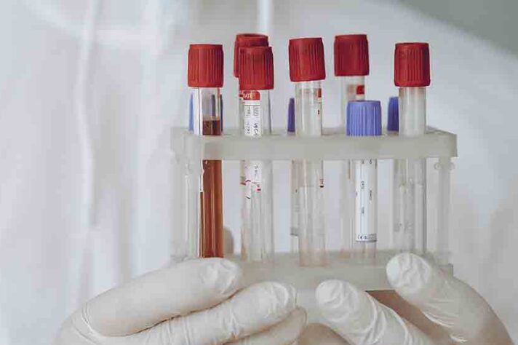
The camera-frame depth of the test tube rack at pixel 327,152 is 27 inches.
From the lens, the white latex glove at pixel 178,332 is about 27 inches away.
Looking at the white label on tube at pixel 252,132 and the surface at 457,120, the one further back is the surface at 457,120.
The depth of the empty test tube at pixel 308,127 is 28 inches.
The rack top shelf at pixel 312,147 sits 27 inches from the camera.
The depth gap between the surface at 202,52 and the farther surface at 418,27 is 9 inches.
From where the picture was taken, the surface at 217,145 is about 27 inches away.
